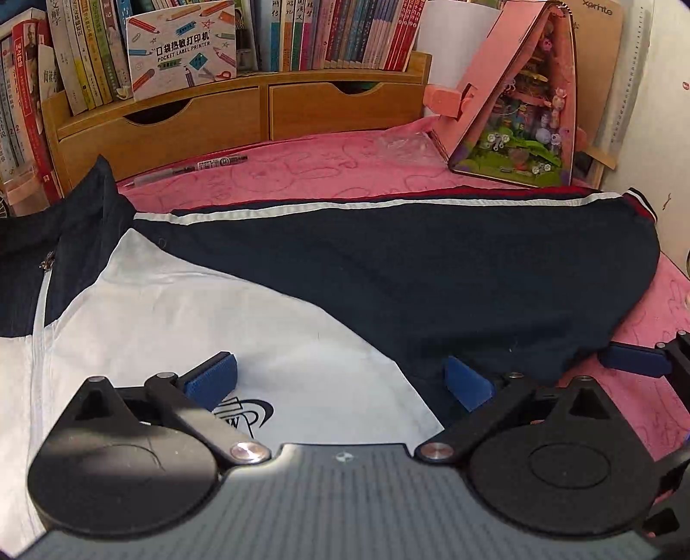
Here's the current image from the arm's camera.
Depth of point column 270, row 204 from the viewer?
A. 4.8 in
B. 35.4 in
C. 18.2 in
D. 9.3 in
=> D.
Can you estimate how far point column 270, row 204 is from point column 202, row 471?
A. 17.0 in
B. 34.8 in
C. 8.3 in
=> C.
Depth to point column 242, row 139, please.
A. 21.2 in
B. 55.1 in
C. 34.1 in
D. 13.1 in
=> D.
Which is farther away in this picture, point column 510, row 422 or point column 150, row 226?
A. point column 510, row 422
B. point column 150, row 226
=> B.
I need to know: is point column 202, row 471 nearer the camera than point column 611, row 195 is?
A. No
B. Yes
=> B.
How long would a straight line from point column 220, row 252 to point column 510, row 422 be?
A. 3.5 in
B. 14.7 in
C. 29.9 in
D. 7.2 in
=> D.
